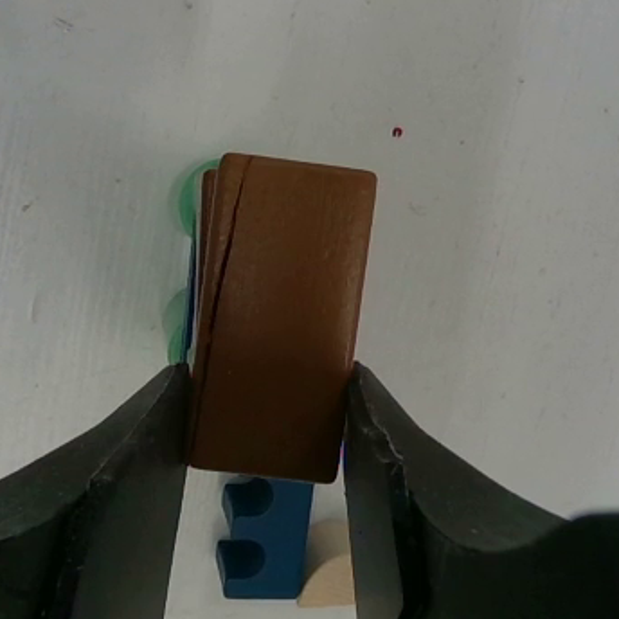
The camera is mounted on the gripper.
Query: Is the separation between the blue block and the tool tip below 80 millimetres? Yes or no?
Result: no
